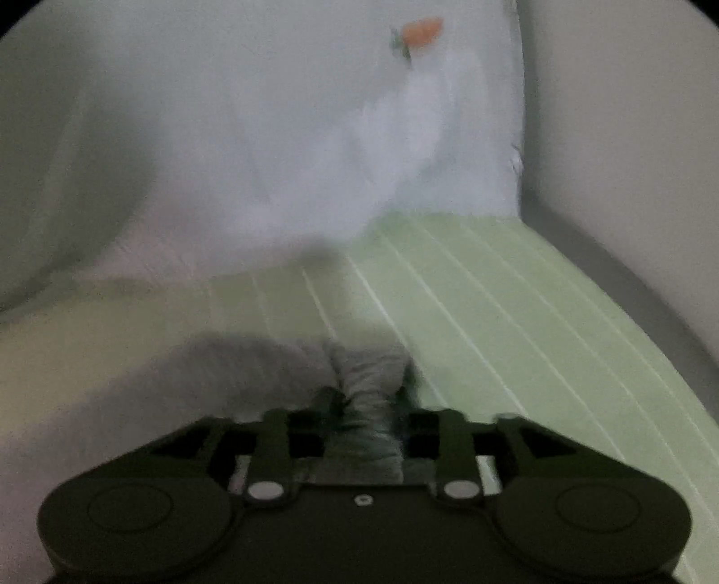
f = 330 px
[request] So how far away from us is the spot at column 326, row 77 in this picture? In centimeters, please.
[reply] 23 centimeters
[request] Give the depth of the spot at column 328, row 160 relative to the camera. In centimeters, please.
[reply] 26 centimeters
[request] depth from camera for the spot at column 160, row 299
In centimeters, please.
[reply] 25 centimeters
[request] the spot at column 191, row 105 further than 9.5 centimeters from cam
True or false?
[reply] true
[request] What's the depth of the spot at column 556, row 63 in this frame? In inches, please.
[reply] 9 inches
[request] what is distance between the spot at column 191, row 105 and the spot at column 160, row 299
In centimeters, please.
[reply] 17 centimeters
